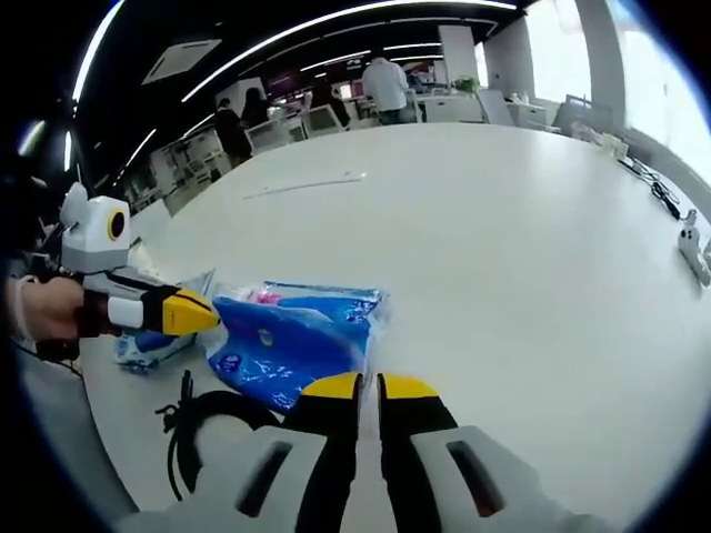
closest to cam between the spot at 314,100 and the spot at 317,317?
the spot at 317,317
depth of the spot at 241,160
Round it. Say it as you would aloud.
two hundred eighty-nine centimetres
How far do you reckon the spot at 176,317 is from the spot at 410,331? Round it. Say it as you would aloud.
seventeen centimetres
How much further from the camera does the spot at 281,126 appear to be than the spot at 410,331? Round it. Say it as you would aloud.
two hundred thirty centimetres
Tell me the distance from the camera to the spot at 176,317. Round it. Say it as you would aloud.
thirteen centimetres
